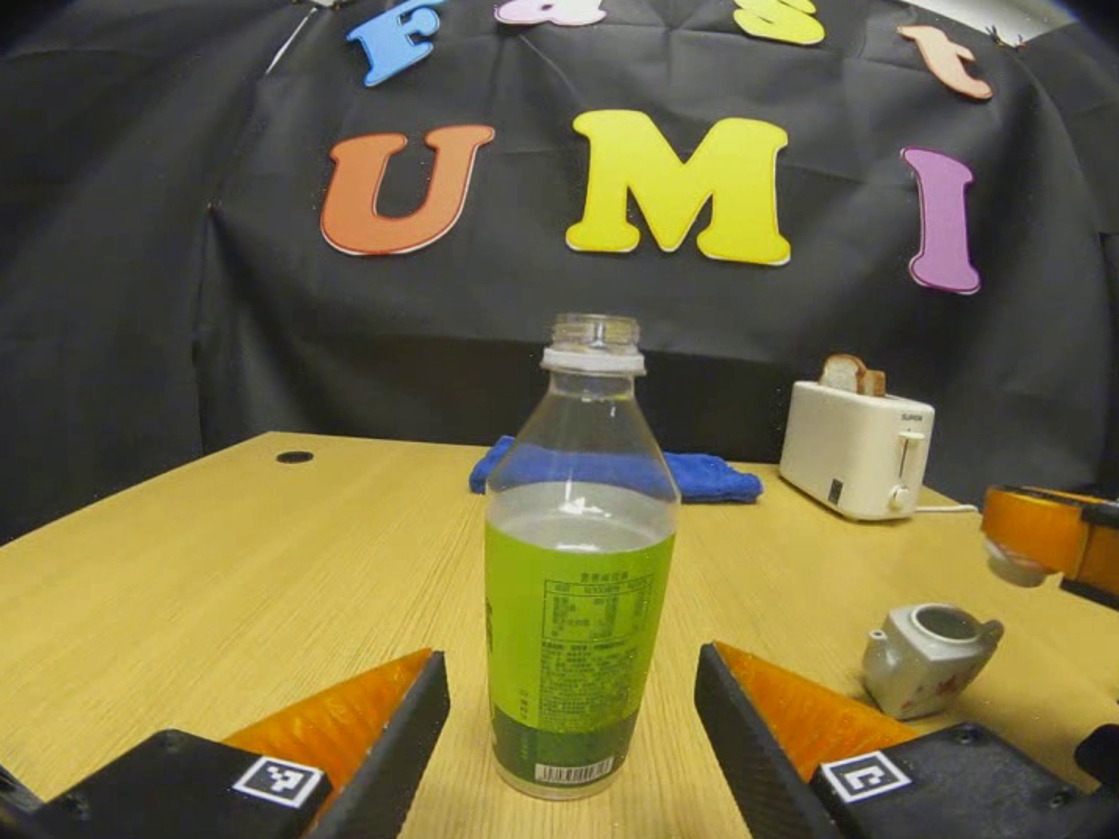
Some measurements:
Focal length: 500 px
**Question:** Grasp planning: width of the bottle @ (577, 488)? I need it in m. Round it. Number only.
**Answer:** 0.05

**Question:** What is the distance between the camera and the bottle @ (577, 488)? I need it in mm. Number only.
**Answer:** 130

